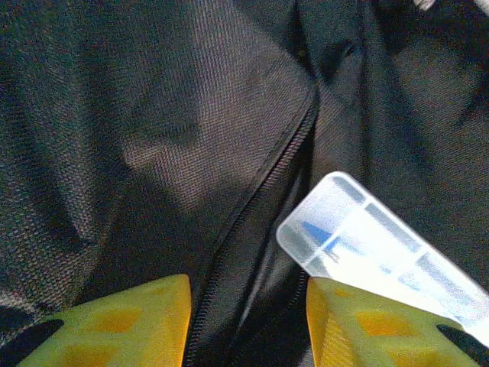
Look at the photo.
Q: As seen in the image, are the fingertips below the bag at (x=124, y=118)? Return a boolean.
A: True
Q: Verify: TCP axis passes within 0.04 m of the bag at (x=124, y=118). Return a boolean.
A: False
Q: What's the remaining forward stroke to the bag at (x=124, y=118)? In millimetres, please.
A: 30
